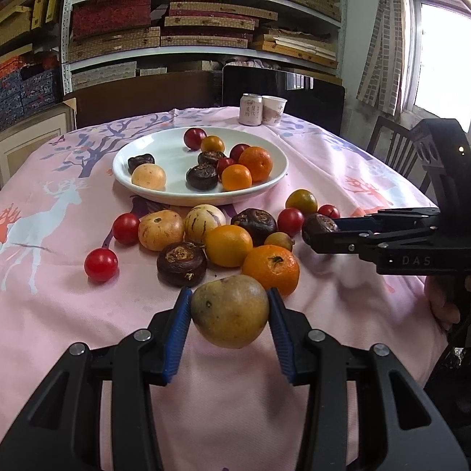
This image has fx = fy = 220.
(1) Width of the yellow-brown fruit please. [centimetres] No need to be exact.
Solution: 4 centimetres
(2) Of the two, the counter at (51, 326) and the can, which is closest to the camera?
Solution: the counter
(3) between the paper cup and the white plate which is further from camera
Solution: the paper cup
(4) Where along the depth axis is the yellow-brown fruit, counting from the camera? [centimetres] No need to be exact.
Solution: 10 centimetres
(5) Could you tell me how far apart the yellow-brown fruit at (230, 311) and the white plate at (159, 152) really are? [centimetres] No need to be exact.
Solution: 33 centimetres
